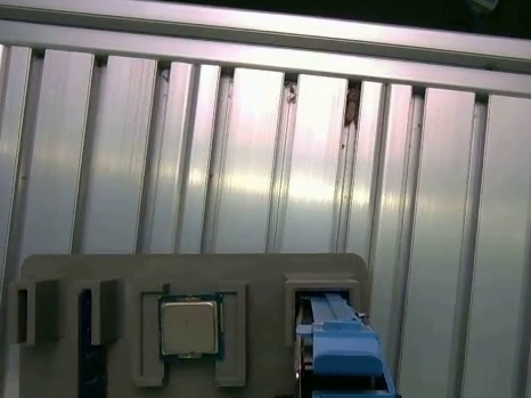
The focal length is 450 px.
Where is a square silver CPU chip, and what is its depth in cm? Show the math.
Pixel: (190, 326)
Edge pixels: (189, 298), (189, 356)
Size in pixels = 356 - 298 = 58 px
Real size ≈ 3.3 cm
Depth = focal length · real size / size in pixels = 450 · 3.3 / 58 = 25.6 cm
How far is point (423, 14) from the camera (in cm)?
113.3
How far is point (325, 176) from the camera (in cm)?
28.2
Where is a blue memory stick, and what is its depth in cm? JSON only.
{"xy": [84, 391], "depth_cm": 24.9}
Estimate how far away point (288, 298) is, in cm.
23.3
